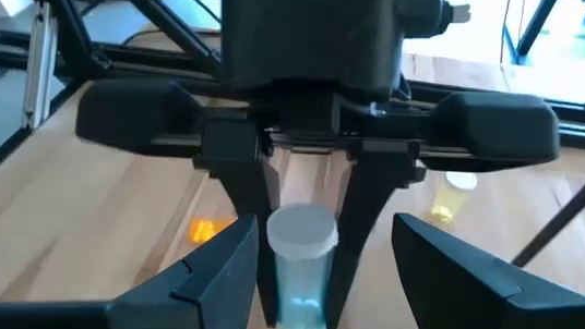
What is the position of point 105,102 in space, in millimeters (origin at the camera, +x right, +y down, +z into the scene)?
(-70, -23, 132)

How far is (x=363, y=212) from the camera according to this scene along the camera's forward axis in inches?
5.73

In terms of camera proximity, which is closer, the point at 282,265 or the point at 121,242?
the point at 282,265

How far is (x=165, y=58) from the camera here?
1.664 feet

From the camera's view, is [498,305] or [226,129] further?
[226,129]

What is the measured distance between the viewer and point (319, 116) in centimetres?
13.4

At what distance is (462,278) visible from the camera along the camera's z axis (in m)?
0.069

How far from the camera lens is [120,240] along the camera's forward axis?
331 mm

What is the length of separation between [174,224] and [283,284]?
0.230m

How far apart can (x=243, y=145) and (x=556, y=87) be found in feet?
1.778

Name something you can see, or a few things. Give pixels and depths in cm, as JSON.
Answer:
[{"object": "blue bottle", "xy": [301, 265], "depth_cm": 13.2}]

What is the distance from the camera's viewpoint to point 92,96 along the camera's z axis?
13.3 cm

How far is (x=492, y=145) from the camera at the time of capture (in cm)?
13.2

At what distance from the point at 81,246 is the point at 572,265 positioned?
0.454 m

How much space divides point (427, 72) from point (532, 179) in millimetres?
213

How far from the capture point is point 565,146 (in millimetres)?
429

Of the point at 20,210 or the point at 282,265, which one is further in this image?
the point at 20,210

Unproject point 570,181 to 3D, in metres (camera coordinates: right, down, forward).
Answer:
(0.313, 0.019, 0.391)
